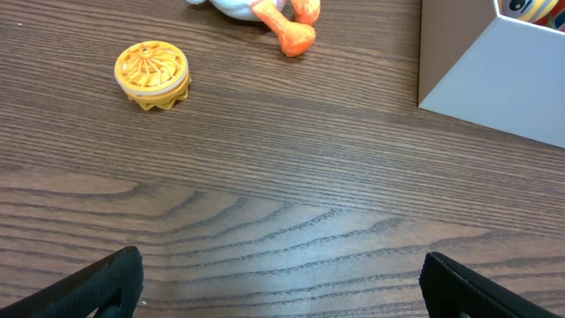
The gripper's remaining advance to be level with the round yellow toy at (152, 73) is 13.7 cm.
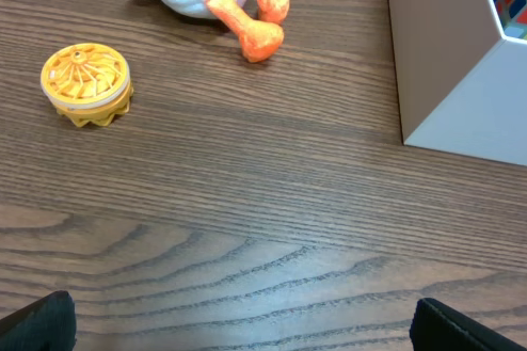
The gripper's remaining advance to be level with the round yellow toy at (86, 84) is 13.6 cm.
